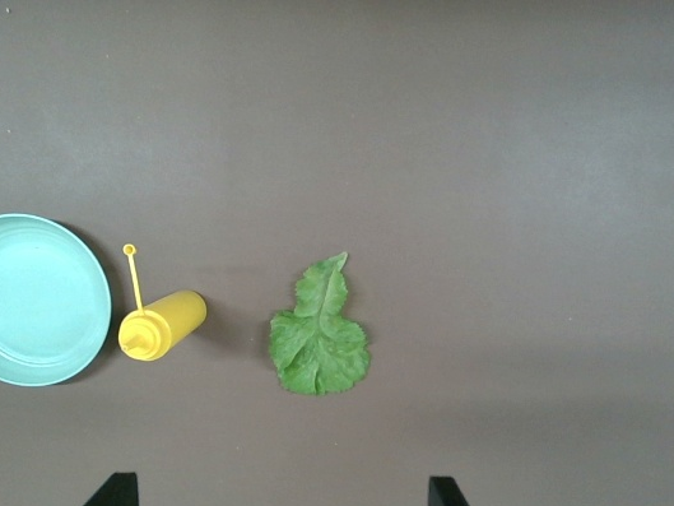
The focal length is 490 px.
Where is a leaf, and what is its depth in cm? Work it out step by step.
Location: (319, 351)
Opposite edges: (302, 278), (329, 392)
Size in pixels = √((329 − 302)² + (392 − 278)²) = 117 px
Actual size ≈ 14.0 cm
Depth = focal length × actual size ÷ size in pixels = 490 × 14.0 ÷ 117 = 58.6 cm
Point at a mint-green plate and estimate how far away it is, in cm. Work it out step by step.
Location: (24, 292)
Opposite edges: (24, 214), (24, 385)
Size in pixels = 385 − 214 = 171 px
Actual size ≈ 19.8 cm
Depth = focal length × actual size ÷ size in pixels = 490 × 19.8 ÷ 171 = 56.7 cm
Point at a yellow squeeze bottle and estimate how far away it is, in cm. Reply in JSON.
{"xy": [157, 325], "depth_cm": 43.5}
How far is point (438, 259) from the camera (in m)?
0.567
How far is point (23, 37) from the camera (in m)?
0.534
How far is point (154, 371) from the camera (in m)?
0.593
